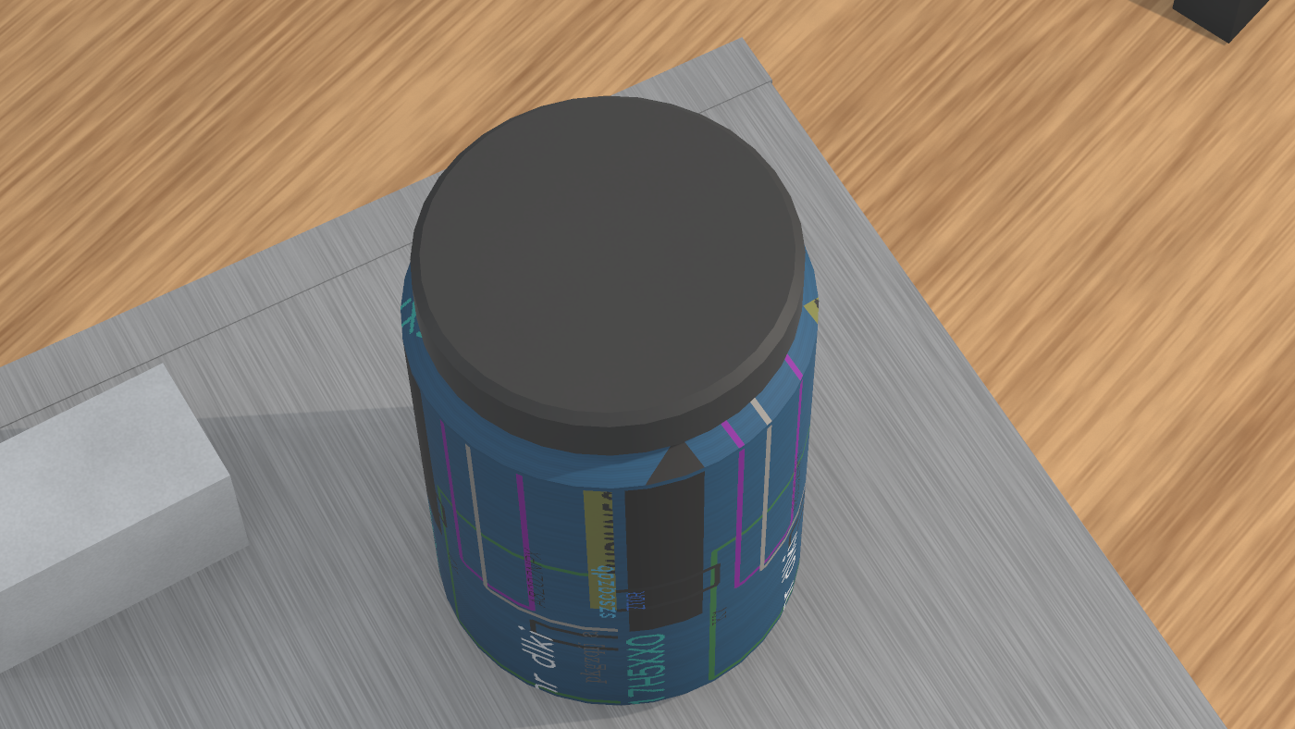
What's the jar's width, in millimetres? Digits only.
81
